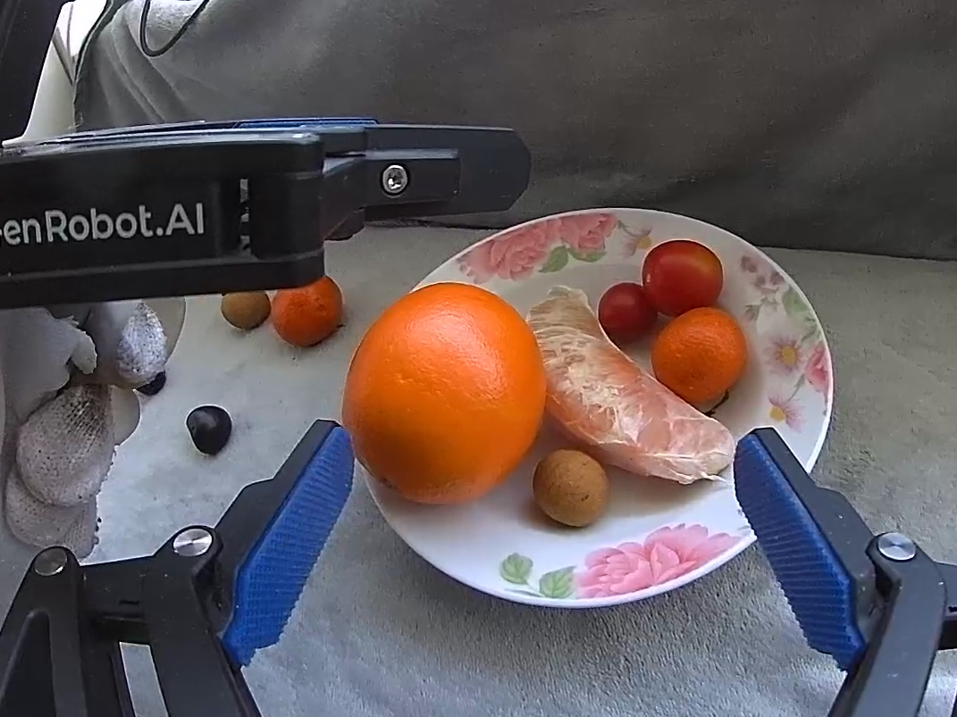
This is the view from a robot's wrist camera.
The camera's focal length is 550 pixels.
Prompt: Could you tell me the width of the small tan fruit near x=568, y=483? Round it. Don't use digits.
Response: one inch

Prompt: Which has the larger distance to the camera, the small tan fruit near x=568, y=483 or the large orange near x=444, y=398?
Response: the small tan fruit

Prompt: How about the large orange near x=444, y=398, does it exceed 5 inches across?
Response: no

